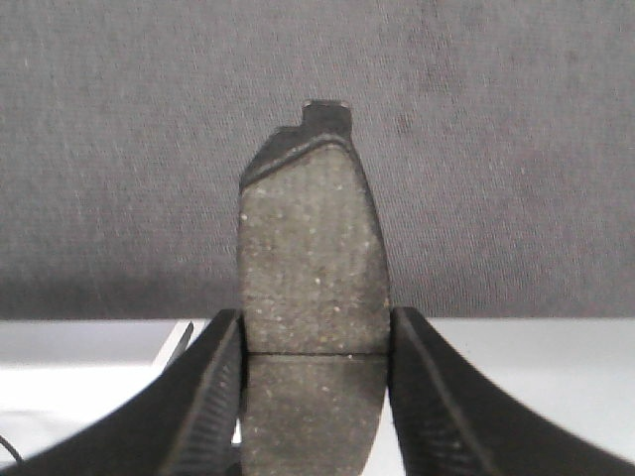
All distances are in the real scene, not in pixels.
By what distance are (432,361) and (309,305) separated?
31mm

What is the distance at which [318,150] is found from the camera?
106 millimetres

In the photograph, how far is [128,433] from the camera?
0.223 ft

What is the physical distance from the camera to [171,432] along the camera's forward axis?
0.224 feet

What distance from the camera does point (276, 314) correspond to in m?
0.11

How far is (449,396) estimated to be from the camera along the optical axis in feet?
0.27

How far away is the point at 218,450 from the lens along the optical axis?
92mm

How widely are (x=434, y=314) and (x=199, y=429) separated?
11.42 inches

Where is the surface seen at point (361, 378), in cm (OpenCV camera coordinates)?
(1.0, 3.5, 11.2)

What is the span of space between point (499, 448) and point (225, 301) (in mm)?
287

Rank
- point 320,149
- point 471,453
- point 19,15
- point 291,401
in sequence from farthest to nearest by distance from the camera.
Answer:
1. point 19,15
2. point 291,401
3. point 320,149
4. point 471,453

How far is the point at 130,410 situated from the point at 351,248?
0.181ft

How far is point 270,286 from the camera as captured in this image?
0.11 meters

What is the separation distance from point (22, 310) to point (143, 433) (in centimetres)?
33.5

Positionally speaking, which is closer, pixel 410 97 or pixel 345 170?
pixel 345 170

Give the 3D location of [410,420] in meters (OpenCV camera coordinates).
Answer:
(0.019, 0.040, 0.100)

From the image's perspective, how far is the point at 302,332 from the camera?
0.11 meters

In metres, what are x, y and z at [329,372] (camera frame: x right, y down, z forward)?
(0.003, 0.034, 0.112)

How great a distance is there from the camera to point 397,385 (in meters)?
0.11

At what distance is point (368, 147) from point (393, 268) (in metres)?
0.08

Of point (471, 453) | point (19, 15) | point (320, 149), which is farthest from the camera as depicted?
point (19, 15)

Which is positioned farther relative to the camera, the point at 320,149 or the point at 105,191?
the point at 105,191

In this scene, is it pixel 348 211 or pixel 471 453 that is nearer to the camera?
pixel 471 453
